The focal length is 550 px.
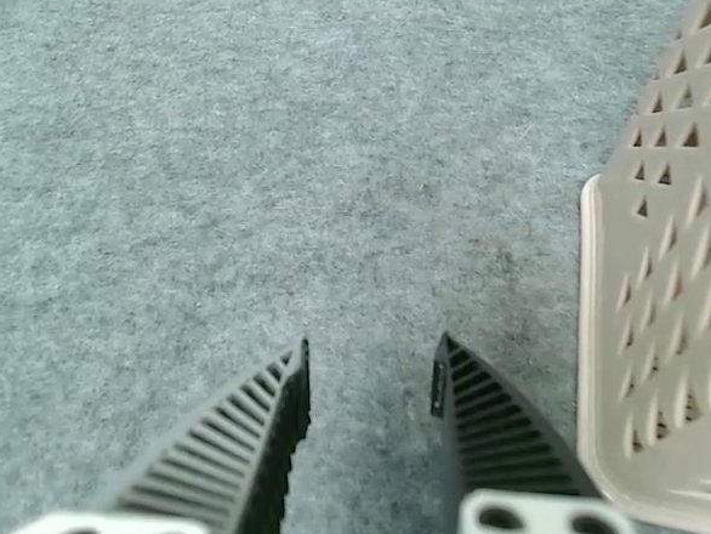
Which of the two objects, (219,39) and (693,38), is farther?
(219,39)

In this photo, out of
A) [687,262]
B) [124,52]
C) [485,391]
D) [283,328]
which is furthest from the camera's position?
[124,52]

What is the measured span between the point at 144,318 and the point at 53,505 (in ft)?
0.190

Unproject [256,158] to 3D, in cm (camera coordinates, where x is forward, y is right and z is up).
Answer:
(21.3, -3.8, 4.2)

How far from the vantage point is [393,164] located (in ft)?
0.710

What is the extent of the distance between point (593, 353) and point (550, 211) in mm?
58

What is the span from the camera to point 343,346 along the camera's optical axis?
0.181 meters

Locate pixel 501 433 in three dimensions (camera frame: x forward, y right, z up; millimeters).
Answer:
(92, 24, -27)

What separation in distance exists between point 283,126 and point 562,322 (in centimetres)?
12.9

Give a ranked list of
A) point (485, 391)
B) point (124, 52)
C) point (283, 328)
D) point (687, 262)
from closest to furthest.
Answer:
point (485, 391), point (687, 262), point (283, 328), point (124, 52)

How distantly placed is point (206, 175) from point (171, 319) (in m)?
0.059

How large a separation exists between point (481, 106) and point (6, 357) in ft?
0.650

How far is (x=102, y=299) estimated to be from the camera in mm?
182

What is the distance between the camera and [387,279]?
0.634ft

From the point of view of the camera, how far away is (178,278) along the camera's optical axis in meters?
0.187

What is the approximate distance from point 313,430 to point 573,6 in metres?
0.239

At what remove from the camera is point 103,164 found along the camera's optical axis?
0.677ft

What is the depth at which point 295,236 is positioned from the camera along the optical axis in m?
0.199

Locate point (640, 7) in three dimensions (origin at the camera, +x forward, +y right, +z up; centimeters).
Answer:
(28.0, 14.4, 13.1)

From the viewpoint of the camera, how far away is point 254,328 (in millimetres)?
182

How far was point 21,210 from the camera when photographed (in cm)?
19.5

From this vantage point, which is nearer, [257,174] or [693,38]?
[693,38]

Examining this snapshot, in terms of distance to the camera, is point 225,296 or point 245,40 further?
point 245,40
